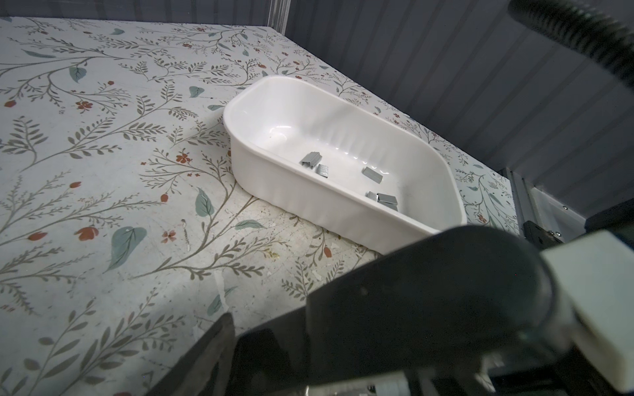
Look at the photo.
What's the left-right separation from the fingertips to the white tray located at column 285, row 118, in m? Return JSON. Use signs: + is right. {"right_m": -0.040}
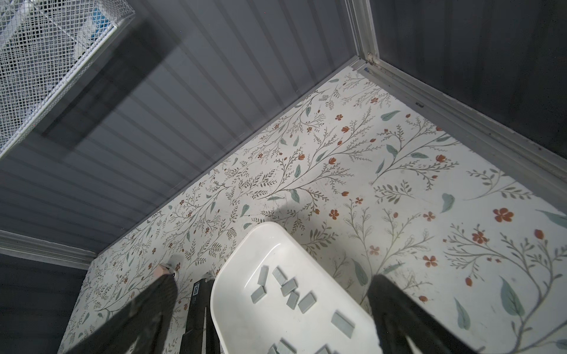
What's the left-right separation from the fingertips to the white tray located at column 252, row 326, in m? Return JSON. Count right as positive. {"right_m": -0.029}
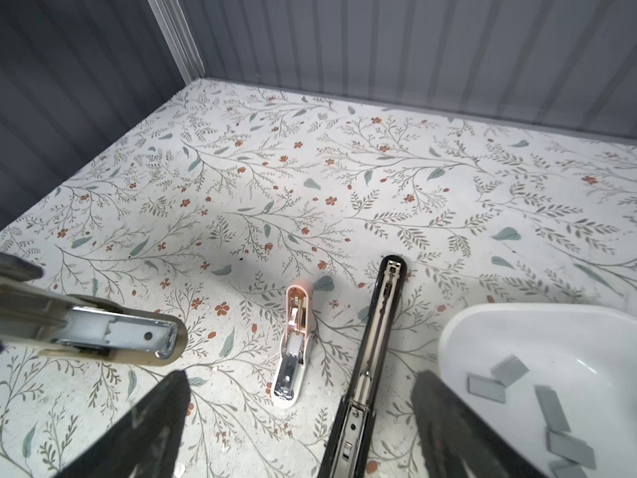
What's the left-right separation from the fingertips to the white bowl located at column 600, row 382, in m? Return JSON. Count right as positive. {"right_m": 0.250}
